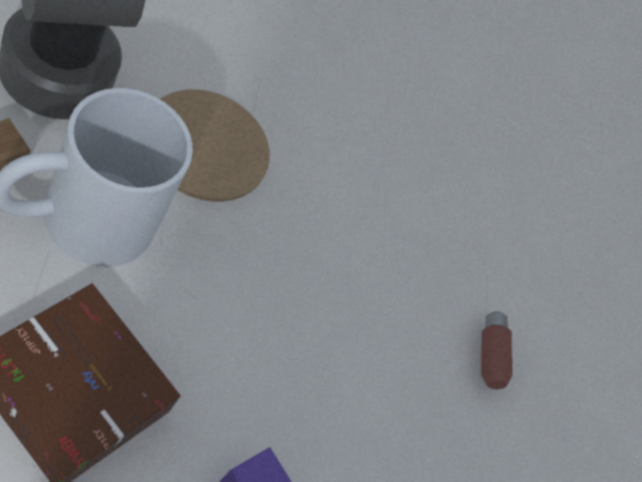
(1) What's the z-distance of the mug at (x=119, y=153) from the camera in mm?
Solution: 616
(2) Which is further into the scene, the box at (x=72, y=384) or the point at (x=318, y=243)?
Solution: point at (x=318, y=243)
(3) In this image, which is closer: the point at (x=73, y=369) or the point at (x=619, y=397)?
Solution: point at (x=73, y=369)
